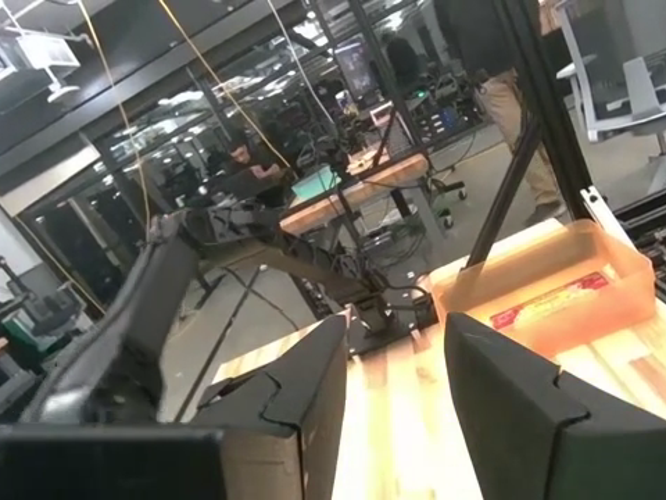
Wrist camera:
Measured from the camera, the point at (x=539, y=293) is 0.64 meters away.
The depth of the point at (x=663, y=35) is 2.08 meters.
Along the camera's viewing axis, the point at (x=15, y=85) is 4.33 meters out.
The z-distance from the camera to the point at (x=276, y=74) is 4.05 meters.
The straight-line distance between the point at (x=663, y=35) and the point at (x=539, y=293) is 2.23 meters.
